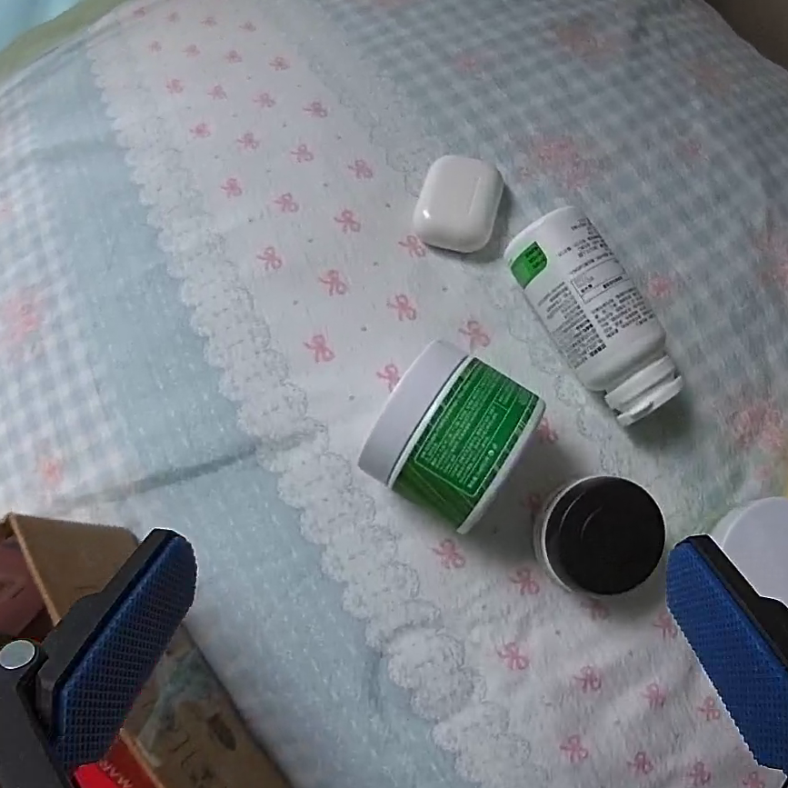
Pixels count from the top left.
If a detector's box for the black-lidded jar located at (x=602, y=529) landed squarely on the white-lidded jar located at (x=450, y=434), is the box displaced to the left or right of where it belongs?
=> left
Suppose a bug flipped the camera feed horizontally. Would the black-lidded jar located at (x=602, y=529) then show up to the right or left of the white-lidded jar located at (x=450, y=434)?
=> left
